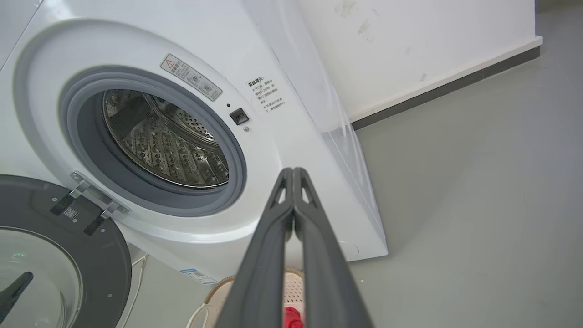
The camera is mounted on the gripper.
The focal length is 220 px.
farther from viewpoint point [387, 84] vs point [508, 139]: point [387, 84]
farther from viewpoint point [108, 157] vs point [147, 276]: point [147, 276]
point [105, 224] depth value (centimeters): 49.0
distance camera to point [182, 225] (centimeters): 55.2
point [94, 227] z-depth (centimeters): 47.4
